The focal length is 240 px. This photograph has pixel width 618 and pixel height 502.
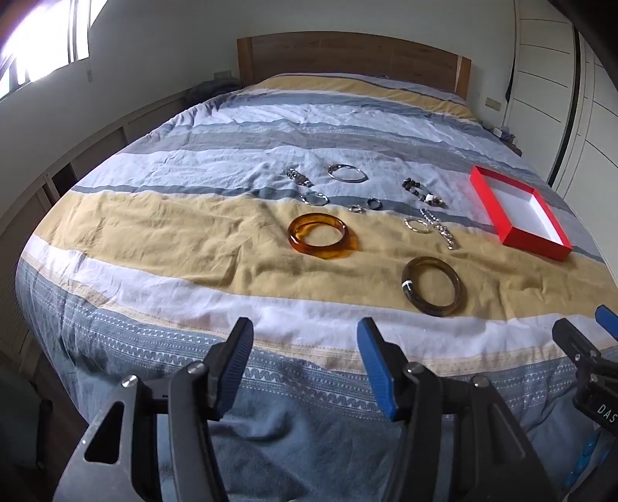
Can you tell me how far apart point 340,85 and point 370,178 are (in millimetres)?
1189

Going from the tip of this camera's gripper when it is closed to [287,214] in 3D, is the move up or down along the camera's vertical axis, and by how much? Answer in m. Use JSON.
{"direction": "up", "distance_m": 0.097}

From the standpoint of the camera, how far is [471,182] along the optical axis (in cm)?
41.0

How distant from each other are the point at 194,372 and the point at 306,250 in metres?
0.213

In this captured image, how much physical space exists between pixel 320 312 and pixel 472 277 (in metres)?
0.199

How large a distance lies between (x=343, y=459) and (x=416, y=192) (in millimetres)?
394

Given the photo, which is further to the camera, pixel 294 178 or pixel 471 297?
pixel 294 178

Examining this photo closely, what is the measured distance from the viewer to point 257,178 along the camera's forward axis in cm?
39.1

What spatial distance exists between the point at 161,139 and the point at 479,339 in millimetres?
932

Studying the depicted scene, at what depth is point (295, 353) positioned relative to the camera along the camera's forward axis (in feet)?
0.629

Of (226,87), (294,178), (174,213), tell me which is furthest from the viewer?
(226,87)

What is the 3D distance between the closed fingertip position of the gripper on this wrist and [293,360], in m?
0.068

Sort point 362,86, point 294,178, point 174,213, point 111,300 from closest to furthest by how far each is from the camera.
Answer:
1. point 111,300
2. point 174,213
3. point 294,178
4. point 362,86

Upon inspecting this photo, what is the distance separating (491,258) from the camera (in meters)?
0.265

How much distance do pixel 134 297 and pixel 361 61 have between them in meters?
1.961

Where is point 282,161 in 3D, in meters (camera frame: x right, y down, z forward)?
(-0.047, -0.193, 0.435)

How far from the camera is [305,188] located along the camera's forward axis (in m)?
0.374

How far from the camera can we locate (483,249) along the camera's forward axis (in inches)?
10.88

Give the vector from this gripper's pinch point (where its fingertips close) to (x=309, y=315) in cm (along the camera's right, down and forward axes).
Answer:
(0.4, 1.7, 8.6)

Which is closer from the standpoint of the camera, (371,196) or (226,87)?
(371,196)

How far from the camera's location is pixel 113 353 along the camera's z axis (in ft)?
0.532

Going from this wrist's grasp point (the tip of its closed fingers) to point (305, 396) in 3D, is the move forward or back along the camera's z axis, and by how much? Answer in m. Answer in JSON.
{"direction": "forward", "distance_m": 0.022}

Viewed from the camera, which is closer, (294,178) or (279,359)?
(279,359)

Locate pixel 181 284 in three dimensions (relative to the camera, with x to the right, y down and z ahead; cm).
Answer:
(-14.0, 2.7, 23.9)

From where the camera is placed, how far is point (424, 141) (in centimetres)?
59.0

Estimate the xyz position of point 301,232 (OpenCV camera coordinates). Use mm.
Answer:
(-6, -35, 298)

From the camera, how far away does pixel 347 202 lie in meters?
0.344
